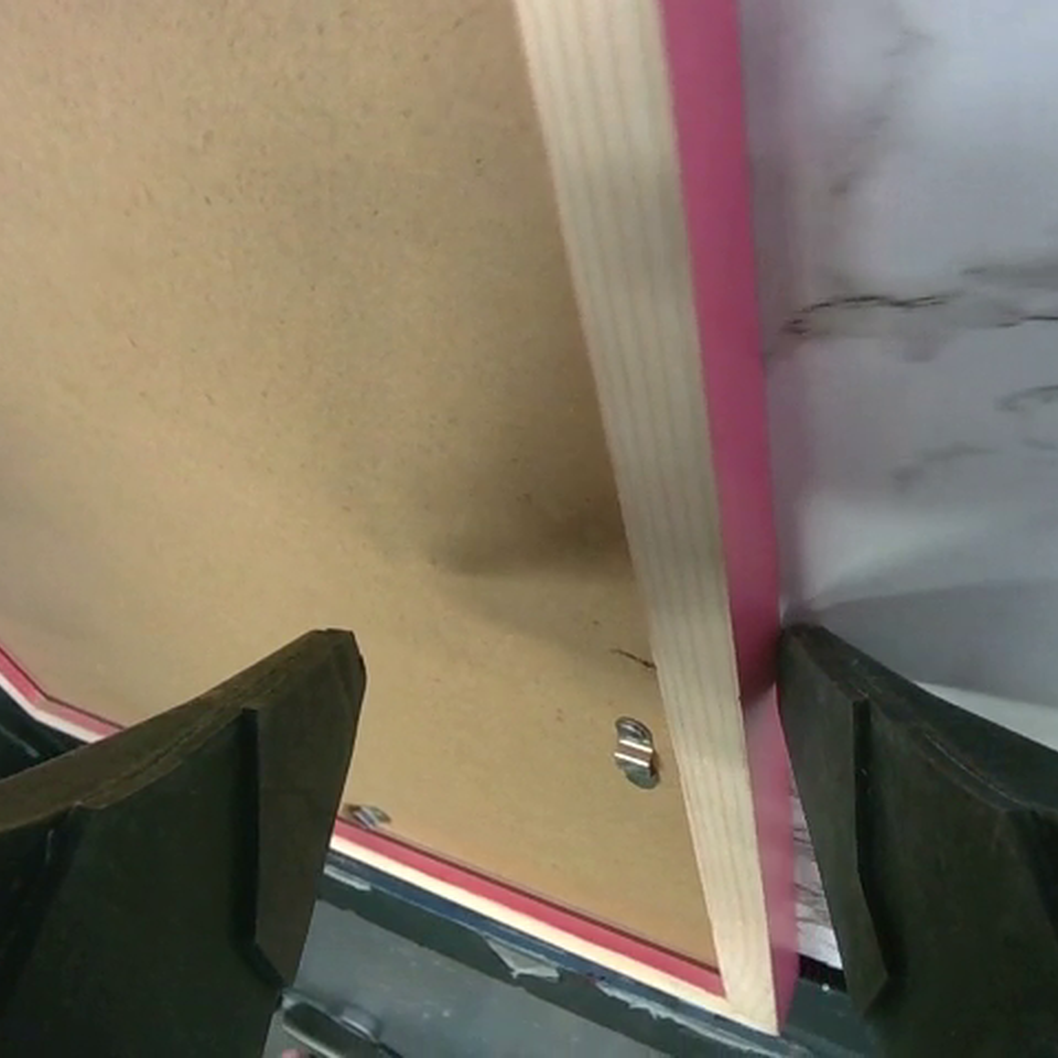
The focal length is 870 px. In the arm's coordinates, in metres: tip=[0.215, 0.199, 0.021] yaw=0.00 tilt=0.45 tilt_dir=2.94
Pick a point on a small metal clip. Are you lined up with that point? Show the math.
Small metal clip: pixel (635, 759)
Where the gripper would land: (608, 585)
Offset right in the image ≈ 0.007 m
Offset up in the image ≈ -0.054 m
Image right, in the arm's axes = (cos(yaw), sin(yaw)) = (cos(0.00), sin(0.00)) = (1.000, 0.000)
Image up, in the arm's axes = (-sin(yaw), cos(yaw)) = (0.000, 1.000)
Move = offset right × image right + offset up × image up = 0.007 × (1.000, 0.000) + (-0.054) × (0.000, 1.000) = (0.007, -0.054) m
Goal = tip + move = (0.215, 0.199) + (0.007, -0.054) = (0.222, 0.145) m
Length of the move = √(0.007² + (-0.054)²) = 0.054 m
Lined up (within 0.02 m)? 0.054 ≥ 0.02, so no
